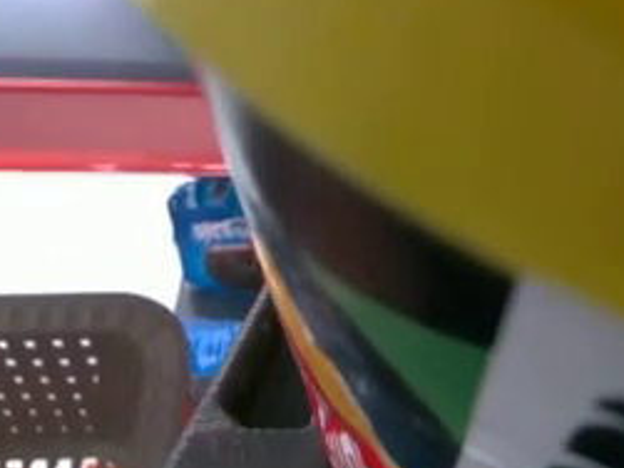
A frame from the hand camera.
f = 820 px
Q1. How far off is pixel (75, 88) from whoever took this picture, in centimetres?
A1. approximately 34.1 centimetres

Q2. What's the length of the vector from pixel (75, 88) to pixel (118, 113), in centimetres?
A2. approximately 1.8 centimetres

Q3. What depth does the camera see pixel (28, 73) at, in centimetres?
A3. approximately 34.3 centimetres

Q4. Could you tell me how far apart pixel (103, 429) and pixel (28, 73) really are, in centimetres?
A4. approximately 14.7 centimetres

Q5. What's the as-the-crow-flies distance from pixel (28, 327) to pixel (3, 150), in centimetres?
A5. approximately 7.6 centimetres

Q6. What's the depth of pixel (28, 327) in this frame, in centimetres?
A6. approximately 33.1 centimetres

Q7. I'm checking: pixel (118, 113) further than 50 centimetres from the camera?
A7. no

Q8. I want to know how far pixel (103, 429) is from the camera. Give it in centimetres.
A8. approximately 35.9 centimetres

